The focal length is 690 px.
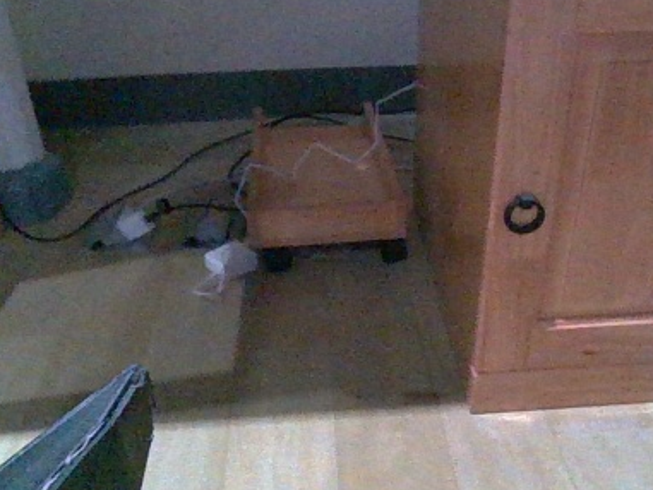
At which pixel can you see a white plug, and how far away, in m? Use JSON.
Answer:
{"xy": [227, 264], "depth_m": 1.111}

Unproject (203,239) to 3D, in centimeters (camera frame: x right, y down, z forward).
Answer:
(-21.8, -1.1, 122.9)

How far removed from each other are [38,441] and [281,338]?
0.905m

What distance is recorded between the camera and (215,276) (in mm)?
1121

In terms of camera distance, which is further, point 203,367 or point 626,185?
point 203,367

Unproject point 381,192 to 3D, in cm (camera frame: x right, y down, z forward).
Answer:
(9.8, -9.2, 120.2)

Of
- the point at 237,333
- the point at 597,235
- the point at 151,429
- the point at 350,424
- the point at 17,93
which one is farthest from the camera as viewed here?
the point at 17,93

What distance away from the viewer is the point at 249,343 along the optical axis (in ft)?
3.191

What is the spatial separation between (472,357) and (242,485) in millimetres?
293

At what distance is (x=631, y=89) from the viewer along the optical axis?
61.7cm

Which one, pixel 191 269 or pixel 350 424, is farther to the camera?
pixel 191 269

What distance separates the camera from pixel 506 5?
0.594 metres

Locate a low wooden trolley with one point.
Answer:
(326,187)

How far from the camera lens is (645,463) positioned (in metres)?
0.752

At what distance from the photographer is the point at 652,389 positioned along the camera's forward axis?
777 millimetres

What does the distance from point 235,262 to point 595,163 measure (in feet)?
2.053

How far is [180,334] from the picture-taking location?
99.6cm

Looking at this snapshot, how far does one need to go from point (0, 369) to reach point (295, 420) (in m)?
0.420

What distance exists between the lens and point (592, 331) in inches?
29.25
